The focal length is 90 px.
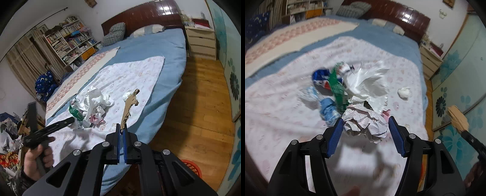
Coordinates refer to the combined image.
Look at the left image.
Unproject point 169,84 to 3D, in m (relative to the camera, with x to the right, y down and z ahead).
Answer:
(0.189, -0.069, 0.321)

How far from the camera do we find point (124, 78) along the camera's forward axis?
0.461m

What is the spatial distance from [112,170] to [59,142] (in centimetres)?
32.3

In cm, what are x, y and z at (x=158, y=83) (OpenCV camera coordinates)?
(14.6, -7.5, 33.3)

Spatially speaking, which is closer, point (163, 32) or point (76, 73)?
point (163, 32)

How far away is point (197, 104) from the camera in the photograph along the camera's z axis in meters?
0.633

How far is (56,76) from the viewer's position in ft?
7.006

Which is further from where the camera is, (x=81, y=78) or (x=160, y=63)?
(x=81, y=78)

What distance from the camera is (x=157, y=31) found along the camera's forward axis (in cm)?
99.6

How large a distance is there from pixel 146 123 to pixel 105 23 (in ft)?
8.509

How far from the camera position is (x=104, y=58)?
1.056 meters

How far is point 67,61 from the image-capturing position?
2037 millimetres

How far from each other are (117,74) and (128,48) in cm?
57.8

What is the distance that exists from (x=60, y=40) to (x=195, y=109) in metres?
3.127

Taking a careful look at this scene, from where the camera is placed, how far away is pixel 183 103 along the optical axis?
719 millimetres

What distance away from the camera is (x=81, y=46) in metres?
2.269

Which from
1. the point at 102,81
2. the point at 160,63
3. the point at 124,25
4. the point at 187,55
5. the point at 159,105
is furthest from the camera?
the point at 124,25

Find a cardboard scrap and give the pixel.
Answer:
(129, 105)
